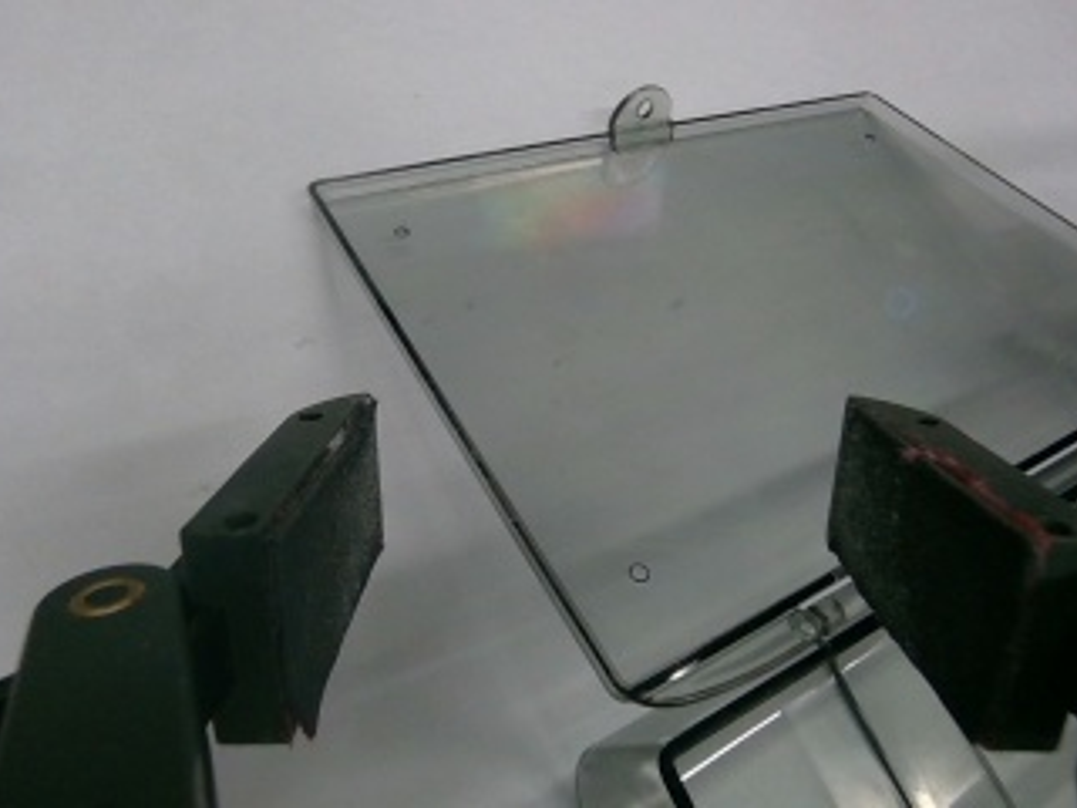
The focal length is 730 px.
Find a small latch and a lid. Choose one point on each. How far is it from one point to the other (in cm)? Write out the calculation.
Small latch: at (641, 126), depth ≈ 20.0 cm
Lid: at (651, 294), depth ≈ 17.9 cm
Gap across the image ≈ 5.0 cm
Depth gap = 20.0 − 17.9 = 2.1 cm
Straight-line distance = √(gap across the image² + depth gap²) = √(5.0² + 2.1²) = 5.4 cm
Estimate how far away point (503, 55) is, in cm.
19.9
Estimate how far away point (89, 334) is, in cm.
13.5
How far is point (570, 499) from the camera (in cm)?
15.0
